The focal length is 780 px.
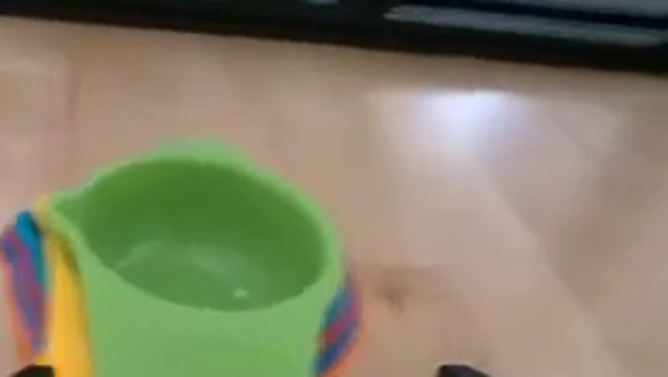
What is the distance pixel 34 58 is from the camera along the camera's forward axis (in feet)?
1.240

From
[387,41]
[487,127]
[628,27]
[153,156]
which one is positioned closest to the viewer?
[153,156]

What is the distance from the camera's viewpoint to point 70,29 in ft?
1.367

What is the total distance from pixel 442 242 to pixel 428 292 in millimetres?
35

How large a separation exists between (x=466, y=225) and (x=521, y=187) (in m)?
0.051

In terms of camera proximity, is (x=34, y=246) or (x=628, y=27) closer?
(x=34, y=246)

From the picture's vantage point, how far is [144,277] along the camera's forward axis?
19.0cm

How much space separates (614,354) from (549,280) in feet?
0.130

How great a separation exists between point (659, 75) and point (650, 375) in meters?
0.302

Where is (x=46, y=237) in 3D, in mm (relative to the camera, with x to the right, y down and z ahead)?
(-64, 10, 164)

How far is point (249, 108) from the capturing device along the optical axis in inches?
15.00

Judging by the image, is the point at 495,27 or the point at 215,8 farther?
the point at 495,27

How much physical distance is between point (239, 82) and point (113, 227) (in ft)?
0.746

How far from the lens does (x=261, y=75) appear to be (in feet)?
1.363

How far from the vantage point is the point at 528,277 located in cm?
31.2

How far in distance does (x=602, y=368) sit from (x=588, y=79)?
0.267 m

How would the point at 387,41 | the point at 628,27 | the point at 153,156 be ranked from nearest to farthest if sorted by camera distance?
the point at 153,156
the point at 387,41
the point at 628,27

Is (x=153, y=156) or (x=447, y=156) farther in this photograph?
(x=447, y=156)

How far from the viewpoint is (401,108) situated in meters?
0.416

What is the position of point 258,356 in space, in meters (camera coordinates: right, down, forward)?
(-0.014, 0.032, 0.146)

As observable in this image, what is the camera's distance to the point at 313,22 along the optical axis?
1.518ft

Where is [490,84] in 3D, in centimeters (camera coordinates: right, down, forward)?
(8.4, -5.7, 46.8)

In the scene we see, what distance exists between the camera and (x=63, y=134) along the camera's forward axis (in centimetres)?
32.5
